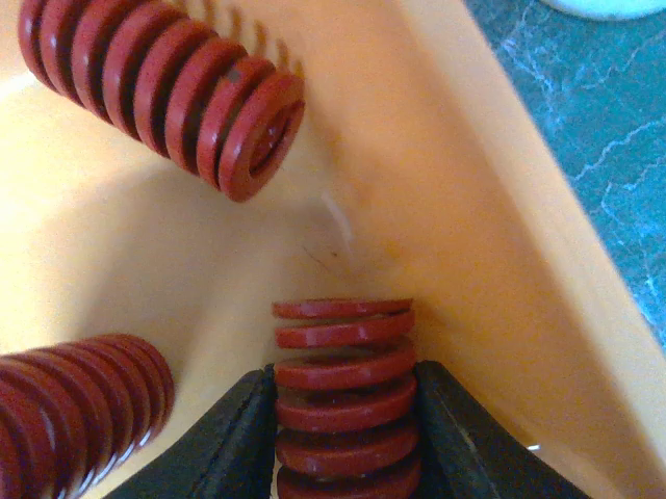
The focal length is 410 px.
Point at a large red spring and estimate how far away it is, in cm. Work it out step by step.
Pixel: (348, 441)
Edges: (277, 401), (413, 398)
Size in the image = √((413 - 277)² + (401 - 398)²) = 136 px
Actual size ≈ 2.7 cm
Depth = focal length · actual size / size in the image = 410 · 2.7 / 136 = 8.1 cm
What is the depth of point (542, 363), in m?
0.098
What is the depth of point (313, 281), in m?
0.099
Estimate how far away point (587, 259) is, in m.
0.100
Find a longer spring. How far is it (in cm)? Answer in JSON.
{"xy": [84, 402], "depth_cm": 7.0}
